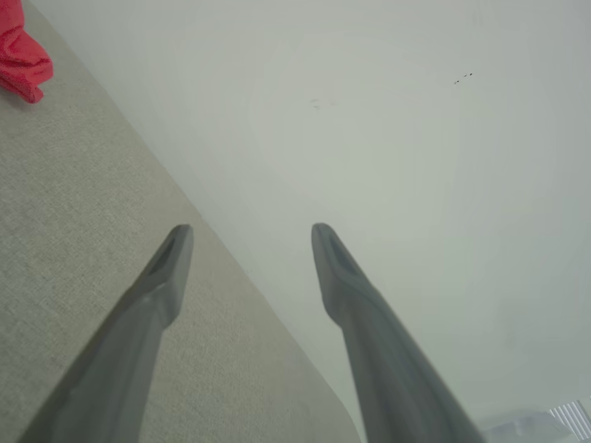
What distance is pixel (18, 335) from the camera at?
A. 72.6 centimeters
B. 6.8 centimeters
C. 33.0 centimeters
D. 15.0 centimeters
D

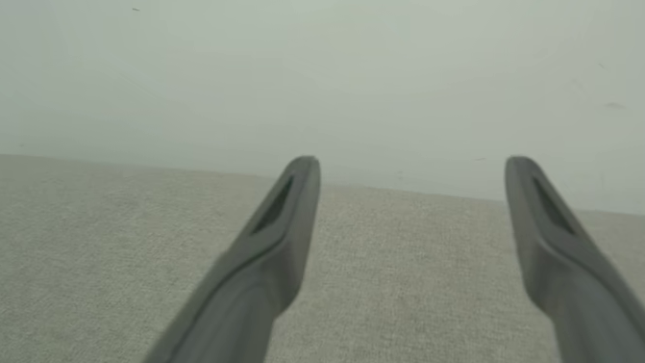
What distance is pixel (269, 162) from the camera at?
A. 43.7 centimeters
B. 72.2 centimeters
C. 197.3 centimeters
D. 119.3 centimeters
B

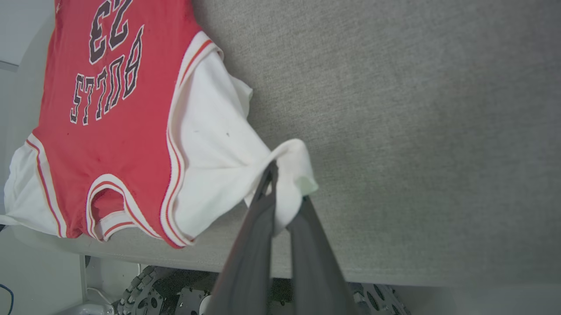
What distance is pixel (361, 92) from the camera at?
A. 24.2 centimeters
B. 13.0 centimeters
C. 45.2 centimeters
B

